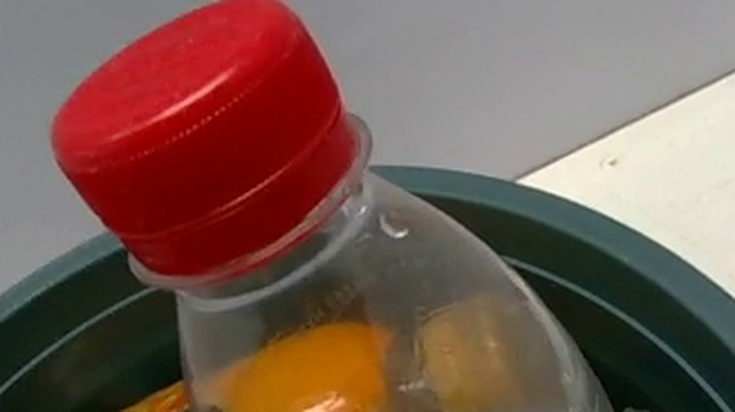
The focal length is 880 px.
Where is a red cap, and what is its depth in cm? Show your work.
Pixel: (209, 137)
Edges: (97, 211), (330, 72)
Span in pixels = √((330 − 97)² + (211 − 72)²) = 271 px
Actual span ≈ 3.1 cm
Depth = focal length × actual span ÷ span in pixels = 880 × 3.1 ÷ 271 = 10.1 cm
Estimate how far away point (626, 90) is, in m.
0.53
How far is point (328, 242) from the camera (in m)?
0.11
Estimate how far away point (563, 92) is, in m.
0.51
